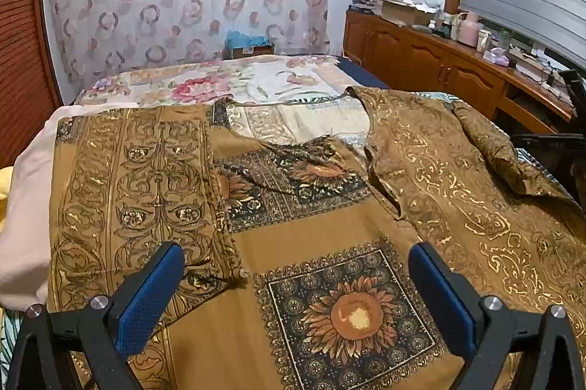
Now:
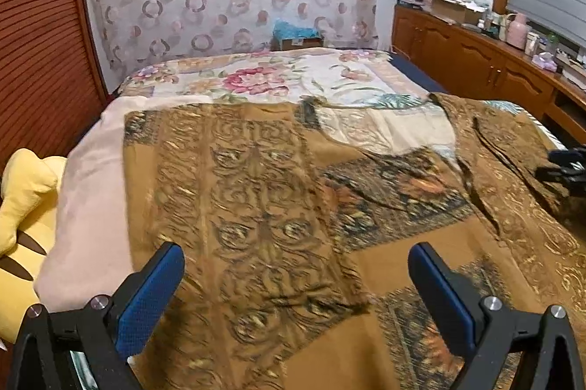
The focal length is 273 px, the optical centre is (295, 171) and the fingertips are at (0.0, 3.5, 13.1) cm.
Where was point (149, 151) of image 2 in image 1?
[72, 149]
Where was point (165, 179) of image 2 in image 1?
[81, 171]
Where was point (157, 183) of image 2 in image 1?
[74, 174]
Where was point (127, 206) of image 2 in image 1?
[51, 195]
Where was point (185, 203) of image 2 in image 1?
[94, 190]
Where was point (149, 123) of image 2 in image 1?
[76, 126]
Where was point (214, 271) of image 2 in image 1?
[112, 246]
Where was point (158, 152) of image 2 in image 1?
[79, 150]
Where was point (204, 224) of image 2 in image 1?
[109, 209]
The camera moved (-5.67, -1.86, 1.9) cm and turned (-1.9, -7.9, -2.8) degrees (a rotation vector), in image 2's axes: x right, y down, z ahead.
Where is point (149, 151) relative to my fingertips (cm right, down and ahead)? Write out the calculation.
Match in image 1: (72, 149)
Lens distortion: too large to triangulate
Depth by eye ≈ 18.0 cm
Right of the camera ≈ -10.7 cm
Down from the camera ≈ -1.5 cm
From the fingertips = (right, down, depth) − fingertips = (-10.7, -1.5, 18.0) − (0.0, 3.5, 13.1) = (-10.7, -5.0, 4.9) cm
Between the fingers? no
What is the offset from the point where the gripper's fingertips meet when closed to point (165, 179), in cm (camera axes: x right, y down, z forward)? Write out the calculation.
Match in image 1: (81, 171)
Lens distortion: too large to triangulate
Depth by eye ≈ 16.8 cm
Right of the camera ≈ -8.7 cm
Down from the camera ≈ 0.5 cm
From the fingertips = (right, down, depth) − fingertips = (-8.7, 0.5, 16.8) − (0.0, 3.5, 13.1) = (-8.7, -3.0, 3.7) cm
Between the fingers? no
